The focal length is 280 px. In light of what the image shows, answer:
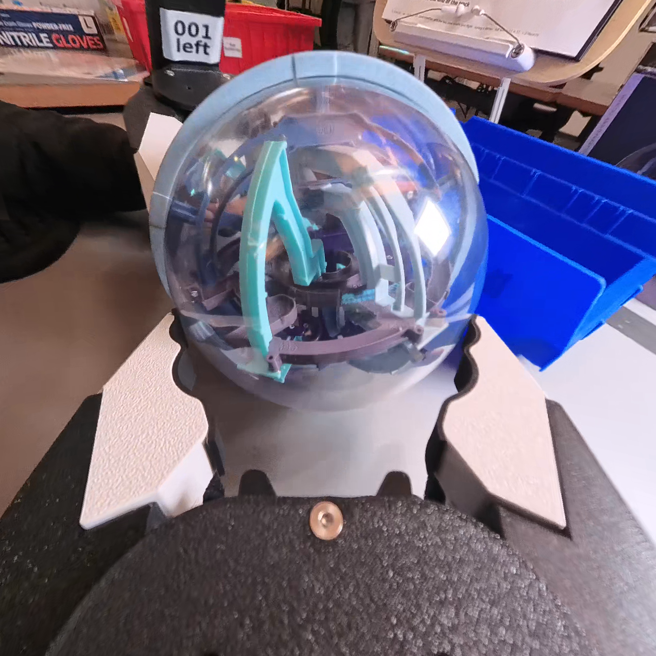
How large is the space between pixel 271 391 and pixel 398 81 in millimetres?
128

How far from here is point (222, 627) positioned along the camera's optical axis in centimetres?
3.8

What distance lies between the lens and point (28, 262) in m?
0.245

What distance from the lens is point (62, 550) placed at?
4.9 cm

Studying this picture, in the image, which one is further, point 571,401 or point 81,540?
point 571,401

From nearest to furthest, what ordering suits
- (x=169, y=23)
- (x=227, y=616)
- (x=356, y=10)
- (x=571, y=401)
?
(x=227, y=616), (x=169, y=23), (x=571, y=401), (x=356, y=10)

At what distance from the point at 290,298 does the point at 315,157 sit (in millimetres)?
52

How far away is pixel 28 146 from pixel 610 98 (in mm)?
1890

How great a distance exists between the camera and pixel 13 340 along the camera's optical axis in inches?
8.09

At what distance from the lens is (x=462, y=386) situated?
0.102m

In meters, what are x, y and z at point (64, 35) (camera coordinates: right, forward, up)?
(-0.627, 0.655, 0.698)

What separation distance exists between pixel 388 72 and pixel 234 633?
0.493 feet

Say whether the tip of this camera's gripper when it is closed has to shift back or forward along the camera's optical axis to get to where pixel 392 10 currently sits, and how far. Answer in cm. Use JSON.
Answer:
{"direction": "forward", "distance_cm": 24.2}

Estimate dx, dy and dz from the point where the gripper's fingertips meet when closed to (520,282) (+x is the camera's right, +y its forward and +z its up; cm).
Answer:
(12.6, 2.7, 1.5)

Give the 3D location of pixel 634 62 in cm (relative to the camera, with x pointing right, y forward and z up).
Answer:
(252.0, 226.4, 218.3)

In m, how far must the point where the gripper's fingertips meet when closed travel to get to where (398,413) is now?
0.099

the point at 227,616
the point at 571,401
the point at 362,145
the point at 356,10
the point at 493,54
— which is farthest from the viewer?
the point at 356,10

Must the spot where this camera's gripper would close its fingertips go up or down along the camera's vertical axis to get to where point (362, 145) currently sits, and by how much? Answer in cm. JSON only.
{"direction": "up", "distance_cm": 5.2}

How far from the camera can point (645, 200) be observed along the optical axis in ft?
0.833

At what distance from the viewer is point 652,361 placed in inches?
9.74

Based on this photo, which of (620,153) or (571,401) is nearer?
(571,401)

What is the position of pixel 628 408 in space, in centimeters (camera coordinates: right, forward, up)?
(23.4, 21.4, -6.3)

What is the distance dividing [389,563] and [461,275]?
0.097 m

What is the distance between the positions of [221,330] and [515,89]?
5.792ft

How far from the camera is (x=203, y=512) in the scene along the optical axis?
0.050m

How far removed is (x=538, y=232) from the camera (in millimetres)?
326

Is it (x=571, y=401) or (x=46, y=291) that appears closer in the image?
(x=571, y=401)
